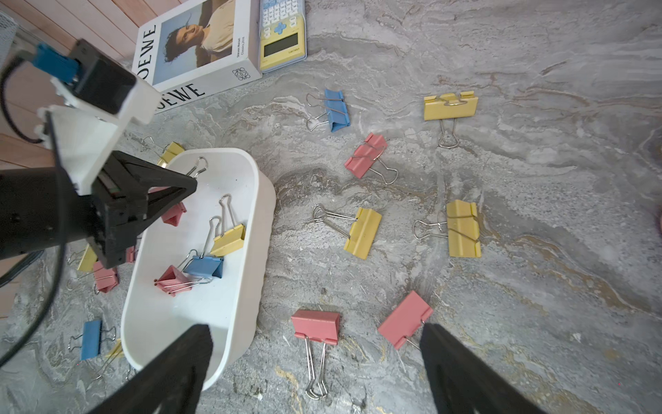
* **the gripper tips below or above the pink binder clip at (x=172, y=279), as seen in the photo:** below
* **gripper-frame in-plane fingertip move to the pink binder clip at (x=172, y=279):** 19 cm to the left and 13 cm down
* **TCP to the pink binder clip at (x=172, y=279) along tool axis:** 16 cm
